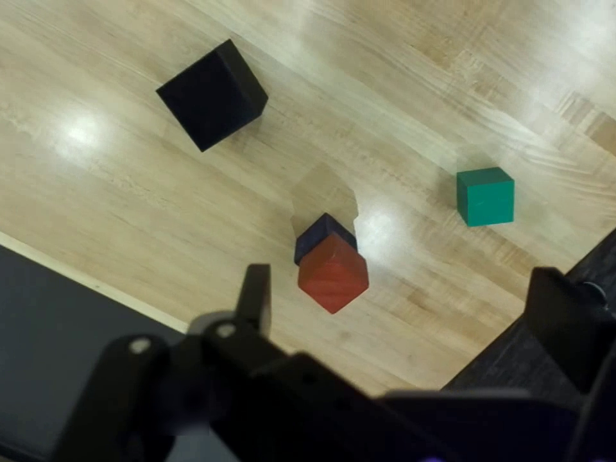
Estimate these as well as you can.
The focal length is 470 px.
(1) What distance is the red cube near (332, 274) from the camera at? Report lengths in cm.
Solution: 44.3 centimetres
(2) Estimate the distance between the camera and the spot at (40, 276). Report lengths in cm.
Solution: 171.0 centimetres
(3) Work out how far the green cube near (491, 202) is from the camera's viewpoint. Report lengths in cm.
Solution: 45.9 centimetres
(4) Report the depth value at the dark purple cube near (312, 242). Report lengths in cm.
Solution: 50.2 centimetres
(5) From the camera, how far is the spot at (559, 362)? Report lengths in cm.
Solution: 13.8 centimetres
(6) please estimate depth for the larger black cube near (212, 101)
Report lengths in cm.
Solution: 40.5 centimetres
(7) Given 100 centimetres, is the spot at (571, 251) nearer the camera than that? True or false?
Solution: true
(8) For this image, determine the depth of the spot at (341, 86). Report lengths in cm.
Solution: 46.0 centimetres
